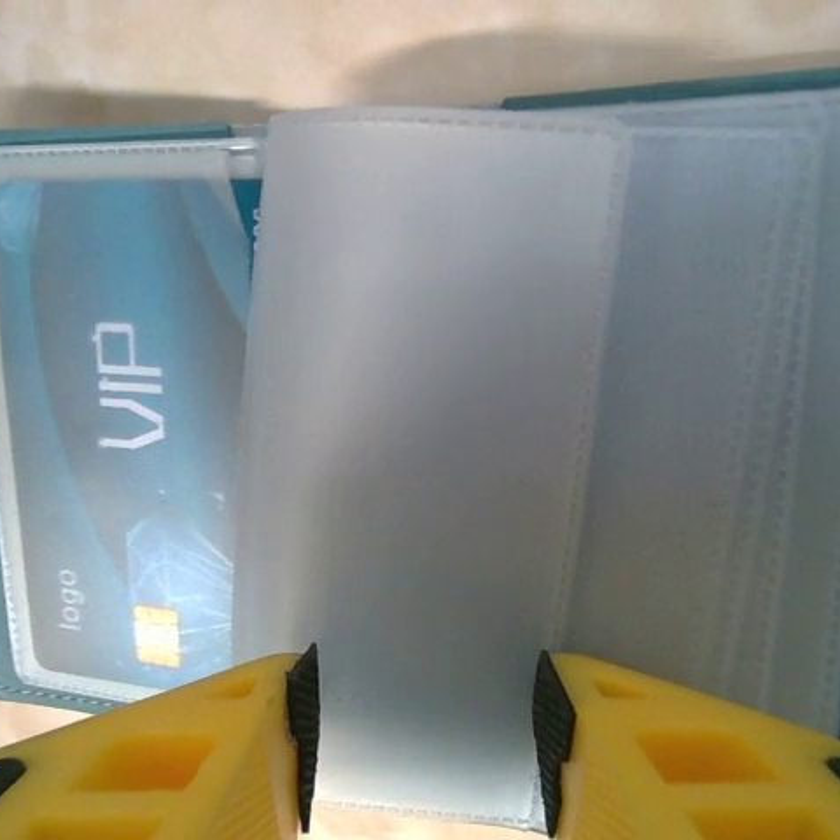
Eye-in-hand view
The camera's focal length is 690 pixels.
lateral correction for the blue VIP card: left
the wallet at (599, 371) sideways correction: 0.021m to the right
forward fingertip travel left to the wallet at (599, 371): 0.009m
wrist frame vert delta from the tool axis to the blue VIP card: 0.050m up
axial distance tip to the blue VIP card: 0.038m
